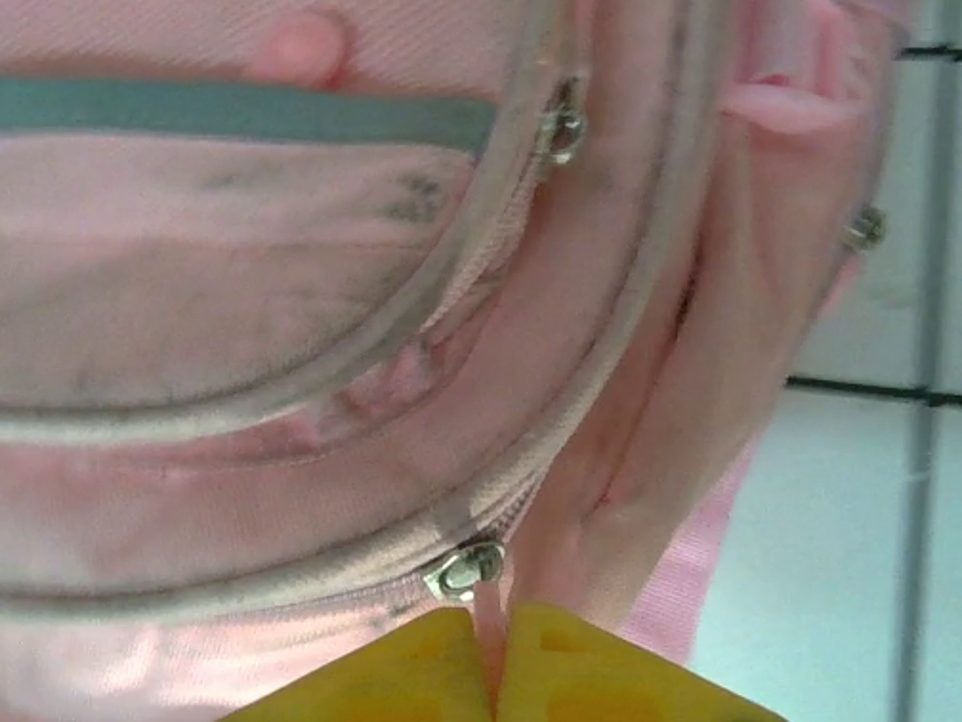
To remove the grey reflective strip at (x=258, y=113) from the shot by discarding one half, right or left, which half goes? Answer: left
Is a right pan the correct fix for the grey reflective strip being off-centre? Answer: no
